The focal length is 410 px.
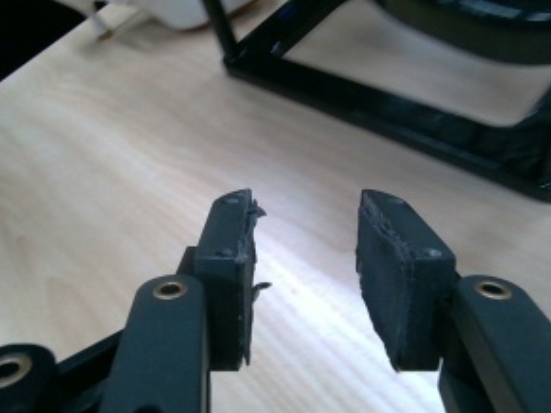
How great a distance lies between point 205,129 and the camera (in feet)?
1.038

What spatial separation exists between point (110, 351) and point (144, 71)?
376 mm

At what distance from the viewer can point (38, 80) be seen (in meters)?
0.449

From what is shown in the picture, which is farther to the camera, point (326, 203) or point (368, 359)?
point (326, 203)

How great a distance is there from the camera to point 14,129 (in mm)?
401

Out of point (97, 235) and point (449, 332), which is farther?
point (97, 235)

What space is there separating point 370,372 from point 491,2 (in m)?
0.154

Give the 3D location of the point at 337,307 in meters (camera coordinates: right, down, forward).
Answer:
(0.031, 0.050, 0.205)

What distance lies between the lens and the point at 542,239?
196 millimetres

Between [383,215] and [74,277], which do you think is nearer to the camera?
[383,215]

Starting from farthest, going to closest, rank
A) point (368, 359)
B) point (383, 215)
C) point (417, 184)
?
point (417, 184) > point (368, 359) > point (383, 215)

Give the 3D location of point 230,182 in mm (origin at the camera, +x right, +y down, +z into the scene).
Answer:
(-30, -16, 276)

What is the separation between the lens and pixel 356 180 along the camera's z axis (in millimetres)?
247

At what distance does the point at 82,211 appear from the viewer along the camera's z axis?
302 millimetres

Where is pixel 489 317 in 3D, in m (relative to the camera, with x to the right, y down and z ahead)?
(0.033, 0.017, 0.064)

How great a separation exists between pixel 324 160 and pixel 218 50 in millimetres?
182

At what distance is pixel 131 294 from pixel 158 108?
0.172m

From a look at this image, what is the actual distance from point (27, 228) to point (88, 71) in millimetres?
199

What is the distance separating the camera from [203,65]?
0.370 metres

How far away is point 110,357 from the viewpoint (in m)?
0.067

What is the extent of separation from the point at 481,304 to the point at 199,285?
0.047 metres

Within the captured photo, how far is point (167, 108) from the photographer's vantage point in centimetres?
34.6

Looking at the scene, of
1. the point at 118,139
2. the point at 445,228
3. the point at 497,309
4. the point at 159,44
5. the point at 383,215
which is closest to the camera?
the point at 497,309
